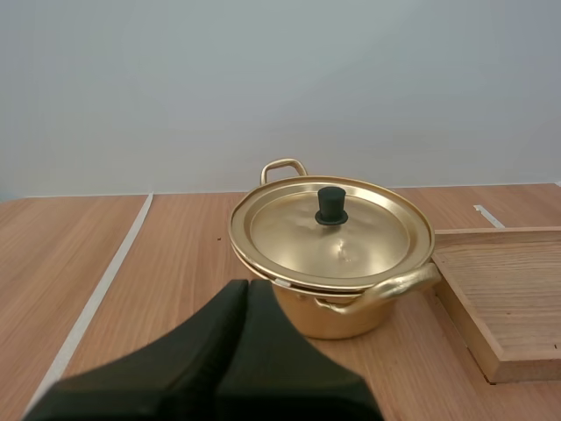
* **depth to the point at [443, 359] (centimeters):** 25.6
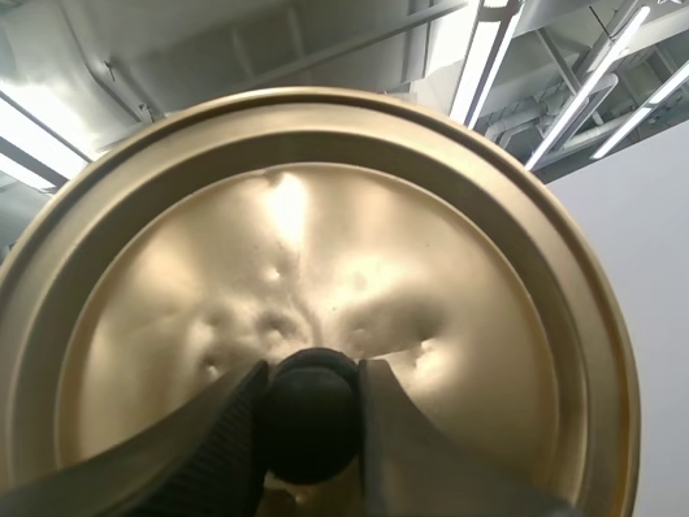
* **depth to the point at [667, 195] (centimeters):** 61.5
